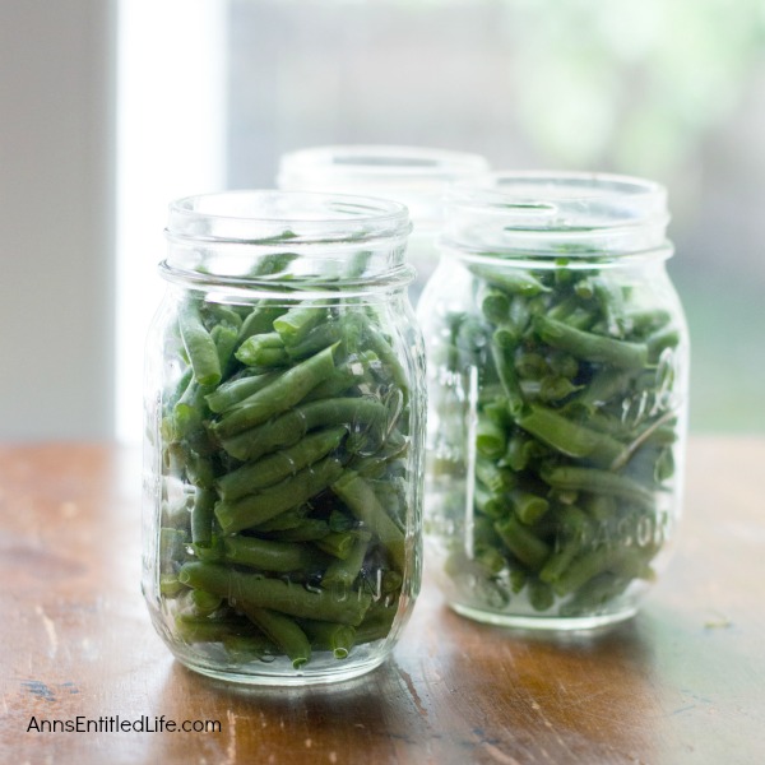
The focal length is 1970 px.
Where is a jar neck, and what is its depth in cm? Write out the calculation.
Location: (288, 242)
Endpoints: (168, 240), (406, 242)
Span in pixels = sqrt((406 - 168)^2 + (242 - 240)^2) = 238 px
True span ≈ 6.8 cm
Distance = focal length * true span / span in pixels = 1970 * 6.8 / 238 = 56.3 cm
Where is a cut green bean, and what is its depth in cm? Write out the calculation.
Location: (276, 594)
Endpoints: (179, 574), (365, 612)
Span in pixels = sqrt((365 - 179)^2 + (612 - 574)^2) = 190 px
True span ≈ 5.4 cm
Distance = focal length * true span / span in pixels = 1970 * 5.4 / 190 = 56.0 cm
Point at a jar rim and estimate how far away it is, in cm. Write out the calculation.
Location: (283, 217)
Endpoints: (168, 217), (408, 217)
Span in pixels = 408 - 168 = 240 px
True span ≈ 7.0 cm
Distance = focal length * true span / span in pixels = 1970 * 7.0 / 240 = 57.5 cm
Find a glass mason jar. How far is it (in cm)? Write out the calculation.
Location: (284, 436)
Endpoints: (277, 681), (288, 195)
Span in pixels = sqrt((288 - 277)^2 + (681 - 195)^2) = 486 px
True span ≈ 13.8 cm
Distance = focal length * true span / span in pixels = 1970 * 13.8 / 486 = 55.9 cm
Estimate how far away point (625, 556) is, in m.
0.62
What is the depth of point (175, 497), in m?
0.57
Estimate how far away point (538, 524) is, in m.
0.61
